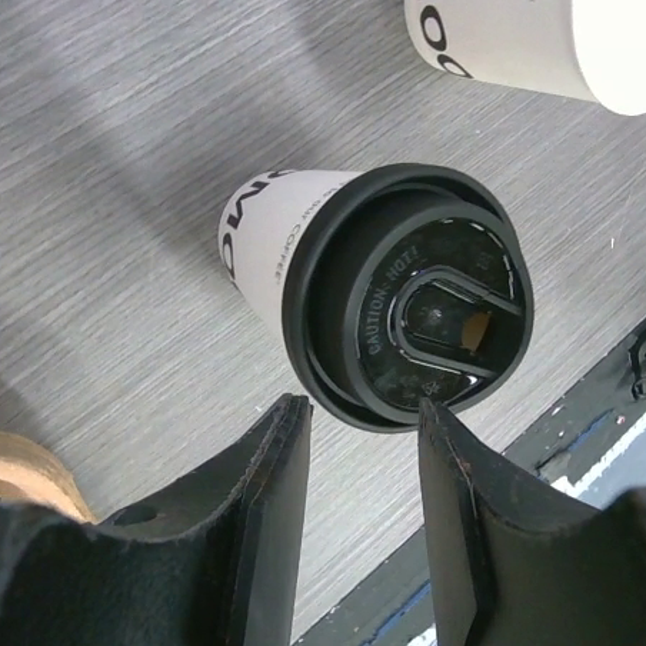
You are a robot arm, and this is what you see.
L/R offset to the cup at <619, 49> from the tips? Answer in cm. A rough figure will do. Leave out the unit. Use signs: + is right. 9
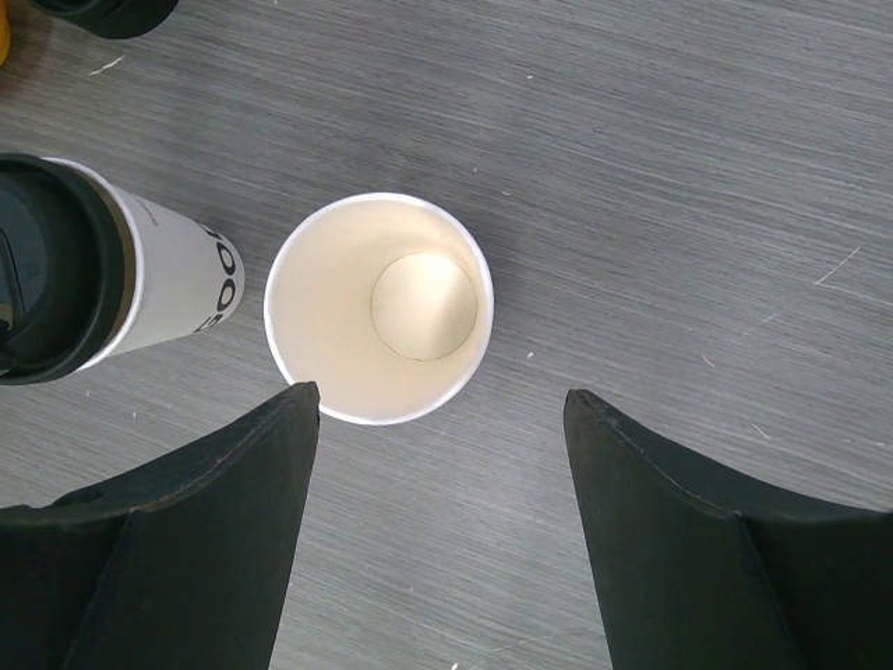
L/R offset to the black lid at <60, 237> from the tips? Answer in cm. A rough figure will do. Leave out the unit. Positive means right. -14
